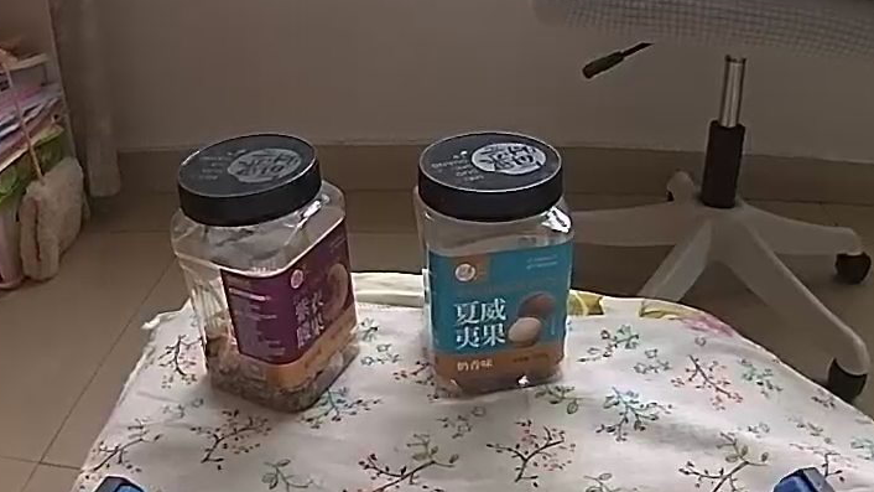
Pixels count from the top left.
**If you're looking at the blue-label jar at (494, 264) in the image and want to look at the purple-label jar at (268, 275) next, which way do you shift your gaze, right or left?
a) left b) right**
a

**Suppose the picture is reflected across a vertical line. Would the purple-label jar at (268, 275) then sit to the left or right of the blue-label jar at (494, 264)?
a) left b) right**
b

